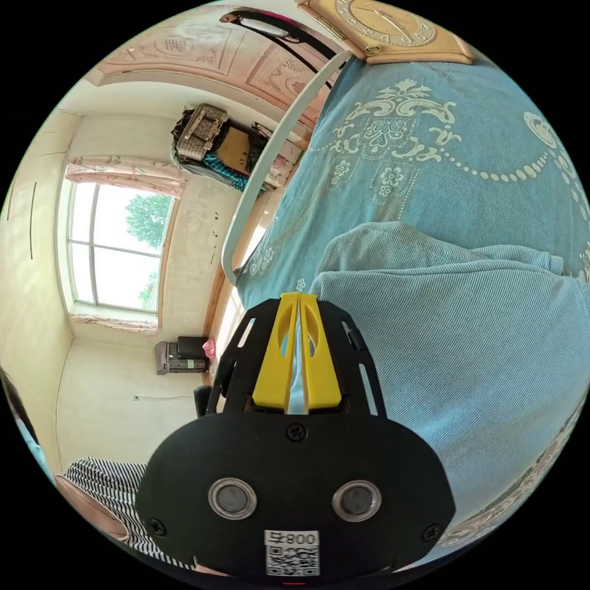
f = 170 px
Say which is nearer to the lens: point [202, 297] or point [300, 222].
point [300, 222]

How far does the camera sit from point [150, 289]? Roughly is fine.
2.6 m

In this photo, does point [153, 314] lie less than 1 m from the point the shot was taken from?
no

How far does the camera sit from point [170, 262]? Roughly is fine.
2.4 m

I need to know which of point [202, 249] and point [190, 364] is farther from the camera.
point [190, 364]

